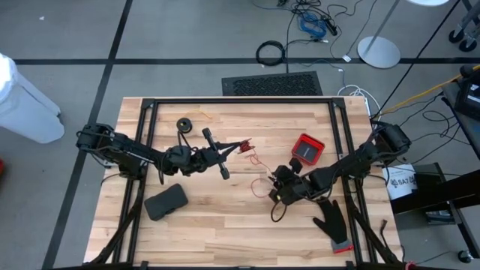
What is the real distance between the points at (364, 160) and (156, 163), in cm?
63.5
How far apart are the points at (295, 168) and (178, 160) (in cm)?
45.7
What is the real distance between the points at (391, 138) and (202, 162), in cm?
56.7
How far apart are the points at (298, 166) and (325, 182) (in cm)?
18.3
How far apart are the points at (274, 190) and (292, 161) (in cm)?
13.6
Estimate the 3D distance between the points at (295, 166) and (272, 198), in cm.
15.6
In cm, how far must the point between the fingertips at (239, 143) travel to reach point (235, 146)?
2.0
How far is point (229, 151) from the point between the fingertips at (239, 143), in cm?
4.4
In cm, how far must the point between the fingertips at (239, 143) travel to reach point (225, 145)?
5.0
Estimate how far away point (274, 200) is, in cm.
87.7
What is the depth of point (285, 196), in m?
0.79
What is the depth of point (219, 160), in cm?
78.6
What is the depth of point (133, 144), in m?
0.71
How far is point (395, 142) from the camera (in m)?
0.66
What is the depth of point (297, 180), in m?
0.85
